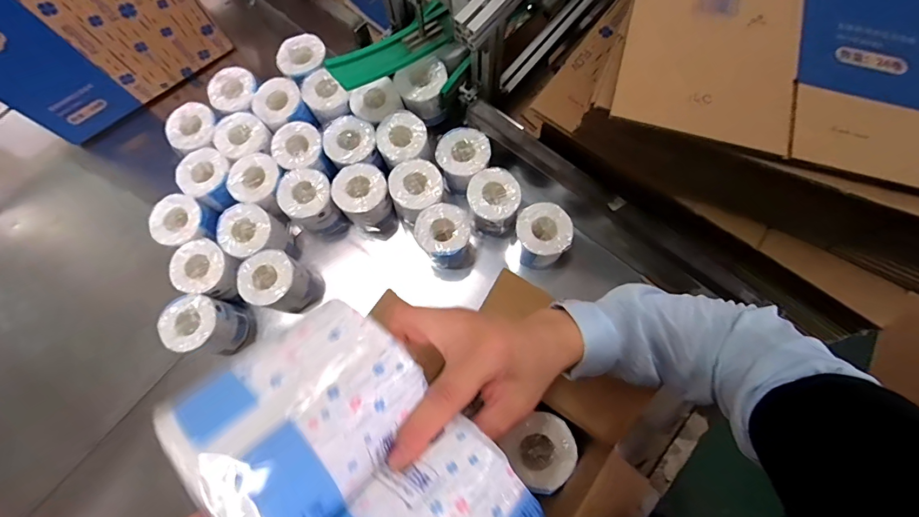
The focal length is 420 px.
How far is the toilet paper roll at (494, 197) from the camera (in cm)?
79.1
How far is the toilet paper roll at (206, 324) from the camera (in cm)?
75.8
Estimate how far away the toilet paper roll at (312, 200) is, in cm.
80.8
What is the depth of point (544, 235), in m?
0.720
